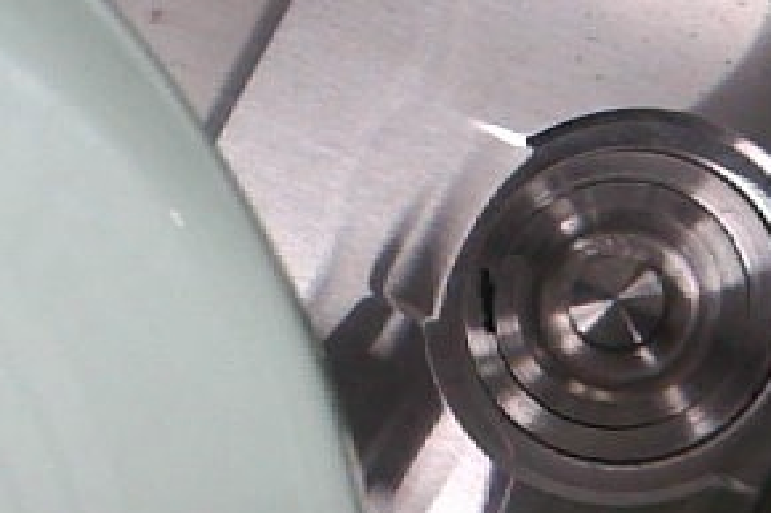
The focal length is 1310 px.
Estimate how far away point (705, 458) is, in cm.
42.4
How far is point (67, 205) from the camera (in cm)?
14.3
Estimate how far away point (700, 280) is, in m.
0.435
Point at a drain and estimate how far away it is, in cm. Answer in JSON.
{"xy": [628, 299], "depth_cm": 44.2}
